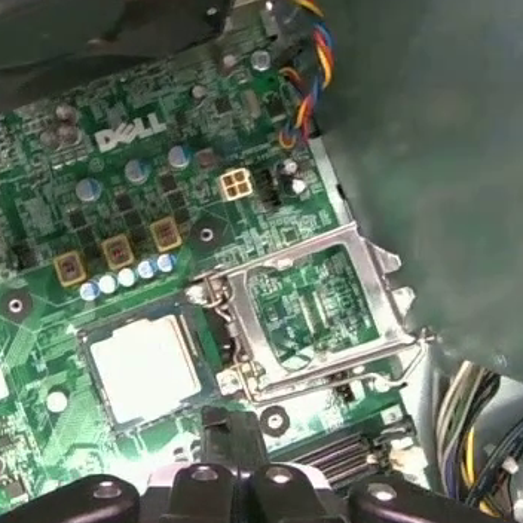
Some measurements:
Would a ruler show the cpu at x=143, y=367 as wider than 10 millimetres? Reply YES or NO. YES
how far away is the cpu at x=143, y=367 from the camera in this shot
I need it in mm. 213 millimetres
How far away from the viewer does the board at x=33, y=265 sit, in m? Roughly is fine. 0.22 metres
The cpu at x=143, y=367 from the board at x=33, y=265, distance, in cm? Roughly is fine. 6 centimetres
